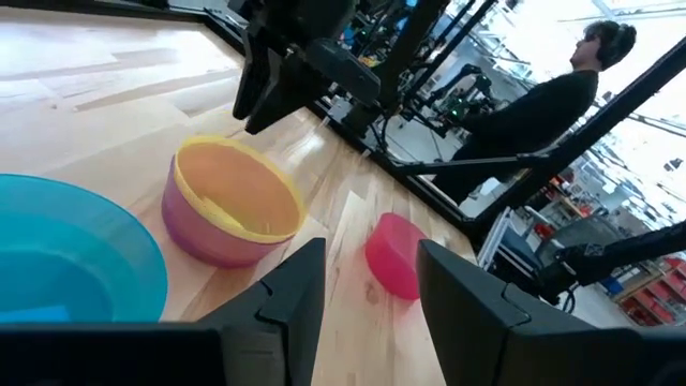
Give the depth of the point at (x=385, y=218) relative to the camera. [inches]
18 in
the point at (x=127, y=243) further from lens than the point at (x=647, y=87)
(Y/N)
N
Which is closest to the camera between the point at (x=193, y=340) and the point at (x=289, y=233)?
the point at (x=193, y=340)
So how far away from us is the point at (x=46, y=87) in this picture (inches)?
12 in
Compute the norm of the vector from the point at (x=289, y=233) to the point at (x=127, y=243). [inches]
5 in
Based on this photo, what's the distance between the point at (x=385, y=218) and the point at (x=647, y=87) (inches)?
22 in
Distance of the point at (x=394, y=342) from the lens (inches)?
14 in
